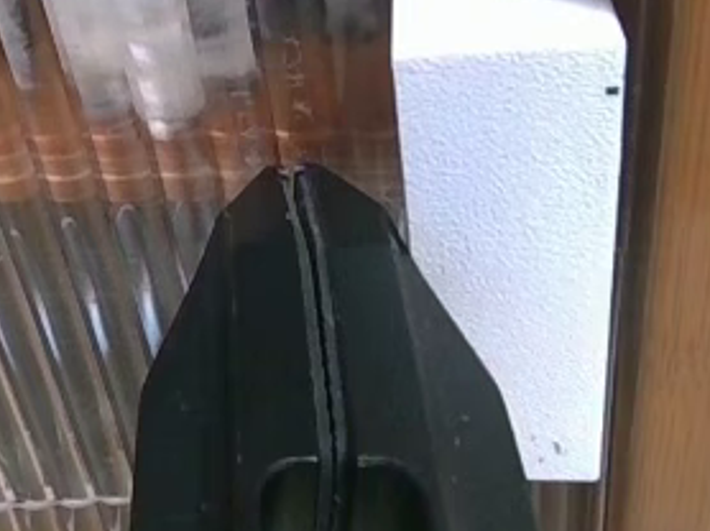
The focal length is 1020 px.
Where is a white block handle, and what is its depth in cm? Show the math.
Pixel: (512, 202)
Edges: (407, 214), (619, 214)
Size in the image = 619 − 407 = 212 px
True size ≈ 1.8 cm
Depth = focal length × true size ÷ size in the image = 1020 × 1.8 ÷ 212 = 8.7 cm
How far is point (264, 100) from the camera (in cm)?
10.7
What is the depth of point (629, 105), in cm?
9.3
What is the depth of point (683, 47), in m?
0.087
